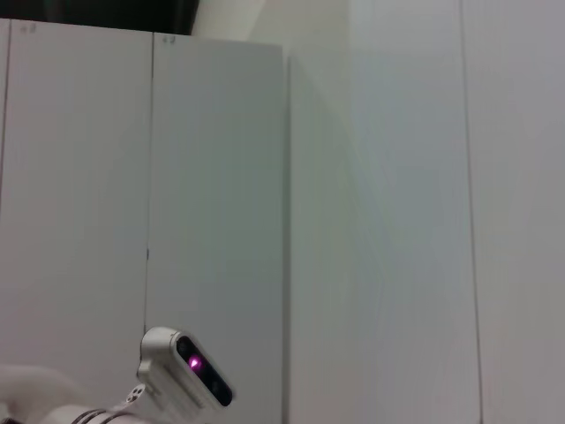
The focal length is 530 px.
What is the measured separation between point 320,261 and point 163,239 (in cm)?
45.7

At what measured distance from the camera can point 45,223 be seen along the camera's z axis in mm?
1329

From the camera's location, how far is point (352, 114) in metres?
1.01

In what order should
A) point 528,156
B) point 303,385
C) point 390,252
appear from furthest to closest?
point 303,385, point 390,252, point 528,156

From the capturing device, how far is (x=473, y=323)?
651 millimetres

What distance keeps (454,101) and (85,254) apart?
3.303ft

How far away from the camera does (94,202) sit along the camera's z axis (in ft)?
4.46

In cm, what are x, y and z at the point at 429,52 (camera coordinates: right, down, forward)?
(19.2, -21.9, 73.2)

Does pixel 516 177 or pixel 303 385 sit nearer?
pixel 516 177

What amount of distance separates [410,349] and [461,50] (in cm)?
42.3

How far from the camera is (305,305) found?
1.25 meters

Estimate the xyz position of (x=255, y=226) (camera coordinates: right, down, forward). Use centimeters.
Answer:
(-8.9, 3.6, 144.7)

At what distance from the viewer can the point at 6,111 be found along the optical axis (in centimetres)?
133.2

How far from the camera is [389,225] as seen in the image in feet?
2.85

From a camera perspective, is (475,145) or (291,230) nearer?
(475,145)

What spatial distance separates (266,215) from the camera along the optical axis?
145.5 centimetres

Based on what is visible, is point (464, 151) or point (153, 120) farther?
point (153, 120)

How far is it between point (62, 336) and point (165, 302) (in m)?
0.25

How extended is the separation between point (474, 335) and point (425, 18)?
0.43 meters

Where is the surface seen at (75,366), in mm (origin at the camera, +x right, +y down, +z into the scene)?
(-517, 371, 1312)

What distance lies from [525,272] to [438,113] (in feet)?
0.84

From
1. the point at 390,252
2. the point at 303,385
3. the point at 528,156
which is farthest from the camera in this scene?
the point at 303,385

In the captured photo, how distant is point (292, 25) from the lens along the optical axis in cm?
138.3
